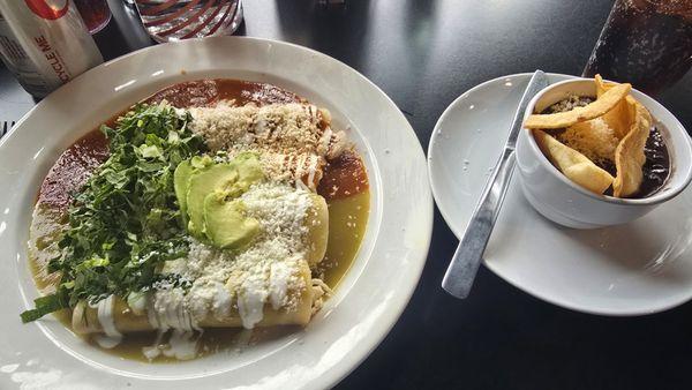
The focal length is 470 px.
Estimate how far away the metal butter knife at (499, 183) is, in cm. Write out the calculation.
Edge pixels: (546, 74), (451, 295)
Actual span parallel to the image plane ≈ 14.7 cm
Apparent span = √((546 − 451)² + (295 − 74)²) = 241 px
Distance from the camera = focal length × actual span / apparent span = 470 × 14.7 / 241 = 28.7 cm
